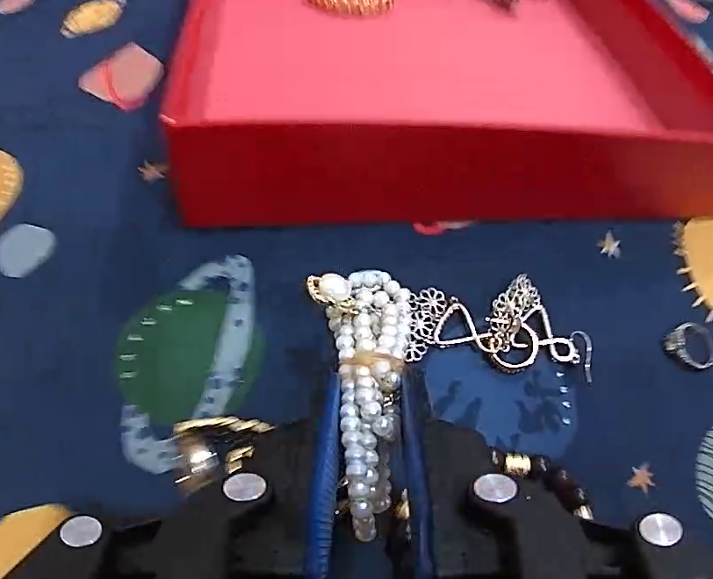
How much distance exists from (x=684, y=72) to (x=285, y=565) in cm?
28.1

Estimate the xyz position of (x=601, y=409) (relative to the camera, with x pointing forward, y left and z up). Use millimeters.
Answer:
(167, -82, -42)

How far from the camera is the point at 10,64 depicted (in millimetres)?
236

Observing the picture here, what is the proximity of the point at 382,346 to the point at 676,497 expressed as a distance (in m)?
0.12

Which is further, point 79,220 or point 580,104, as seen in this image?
point 580,104

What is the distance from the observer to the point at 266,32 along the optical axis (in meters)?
0.26

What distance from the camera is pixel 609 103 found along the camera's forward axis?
25.8 cm

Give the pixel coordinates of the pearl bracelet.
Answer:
[367,375]

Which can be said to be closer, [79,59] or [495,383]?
[495,383]

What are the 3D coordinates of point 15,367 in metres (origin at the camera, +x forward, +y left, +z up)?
(0.152, 0.112, -0.028)

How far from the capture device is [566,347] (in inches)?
6.98

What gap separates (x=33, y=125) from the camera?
21.1cm

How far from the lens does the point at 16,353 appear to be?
0.15 metres

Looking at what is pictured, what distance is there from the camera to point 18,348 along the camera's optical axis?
0.510 feet

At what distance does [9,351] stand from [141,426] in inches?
2.22

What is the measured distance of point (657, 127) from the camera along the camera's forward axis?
0.818 feet

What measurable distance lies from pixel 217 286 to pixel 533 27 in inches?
9.94

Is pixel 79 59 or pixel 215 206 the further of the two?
pixel 79 59
